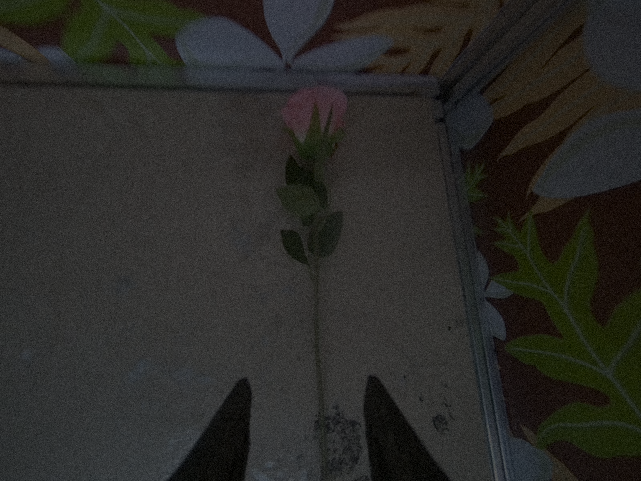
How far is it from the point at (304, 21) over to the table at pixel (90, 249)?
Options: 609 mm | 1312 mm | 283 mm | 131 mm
283 mm
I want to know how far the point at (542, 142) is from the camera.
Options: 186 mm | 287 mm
287 mm
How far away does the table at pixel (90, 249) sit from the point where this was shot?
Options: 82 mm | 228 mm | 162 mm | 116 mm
228 mm
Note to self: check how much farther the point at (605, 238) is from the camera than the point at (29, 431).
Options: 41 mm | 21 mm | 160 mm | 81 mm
41 mm
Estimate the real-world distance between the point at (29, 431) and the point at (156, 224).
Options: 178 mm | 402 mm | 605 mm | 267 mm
178 mm
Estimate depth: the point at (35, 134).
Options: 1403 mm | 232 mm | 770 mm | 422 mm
232 mm
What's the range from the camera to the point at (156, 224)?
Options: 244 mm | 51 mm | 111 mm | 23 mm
244 mm
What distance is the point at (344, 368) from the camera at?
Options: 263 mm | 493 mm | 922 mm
263 mm
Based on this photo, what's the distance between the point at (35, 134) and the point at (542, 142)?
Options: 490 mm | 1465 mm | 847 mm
490 mm
